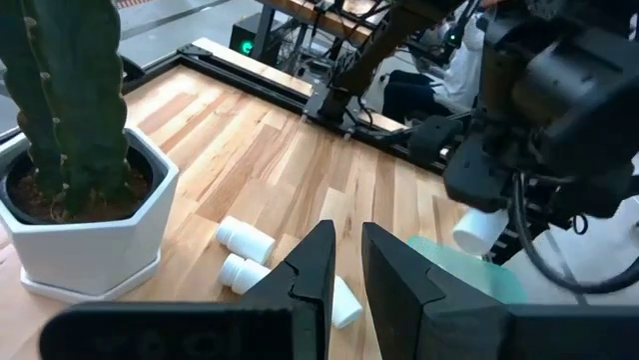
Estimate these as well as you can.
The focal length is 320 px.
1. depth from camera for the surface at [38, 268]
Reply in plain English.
The surface at [38, 268] lies at roughly 26.9 cm from the camera.
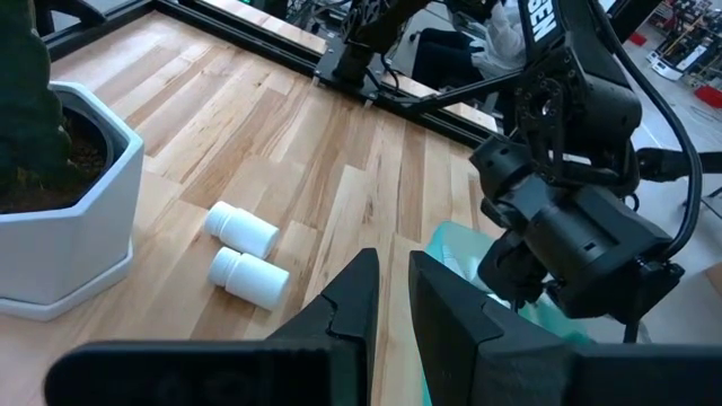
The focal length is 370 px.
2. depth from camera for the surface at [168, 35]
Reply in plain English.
The surface at [168, 35] lies at roughly 61.2 cm from the camera.
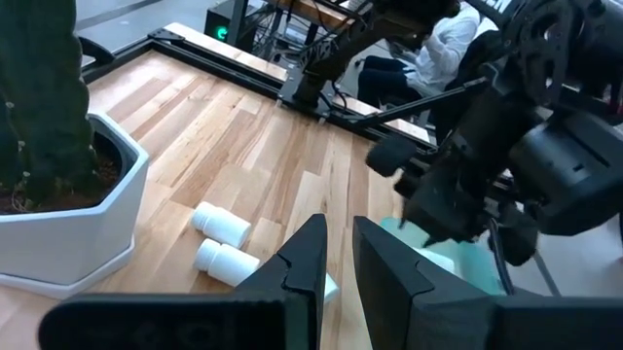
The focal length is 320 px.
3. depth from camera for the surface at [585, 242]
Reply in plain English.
The surface at [585, 242] lies at roughly 254.8 cm from the camera.
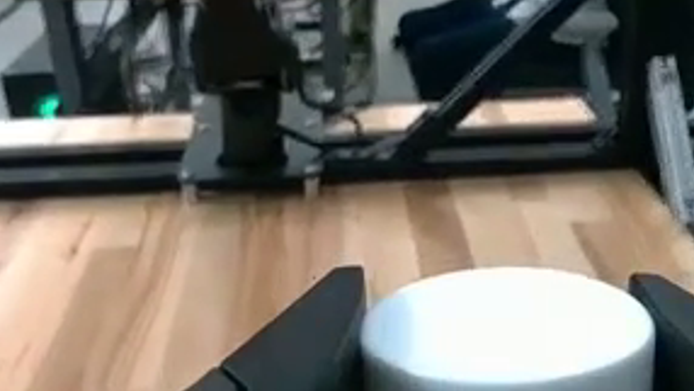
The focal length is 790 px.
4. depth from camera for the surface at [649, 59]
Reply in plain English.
The surface at [649, 59] lies at roughly 68.1 cm from the camera.
